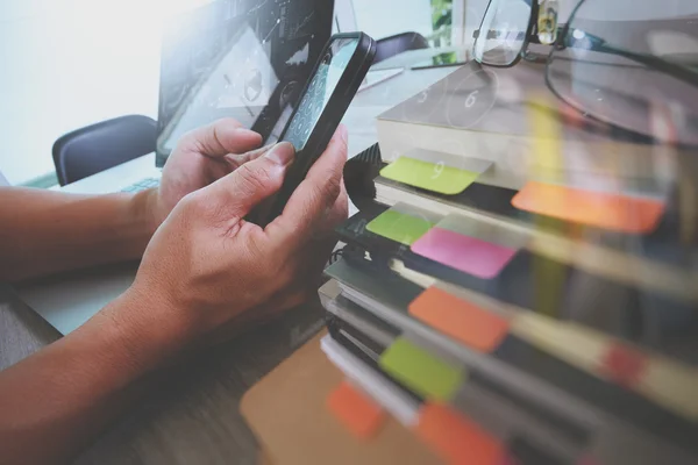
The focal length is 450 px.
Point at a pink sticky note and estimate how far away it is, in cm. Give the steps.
Location: (463, 252)
Opposite edges: (415, 242), (507, 262)
Size in pixels = sqrt((507 - 415)**2 + (262 - 242)**2) = 94 px
Actual size ~ 3.0 cm
Distance from the camera = focal length * actual size / size in pixels = 450 * 3.0 / 94 = 14.4 cm
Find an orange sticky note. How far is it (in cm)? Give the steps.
Location: (590, 207)
Opposite edges: (515, 195), (660, 217)
Size in pixels = sqrt((660 - 515)**2 + (217 - 195)**2) = 147 px
Actual size ~ 4.4 cm
Distance from the camera = focal length * actual size / size in pixels = 450 * 4.4 / 147 = 13.5 cm
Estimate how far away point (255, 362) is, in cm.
21.1
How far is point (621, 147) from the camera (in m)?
0.14
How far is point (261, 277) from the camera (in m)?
0.20
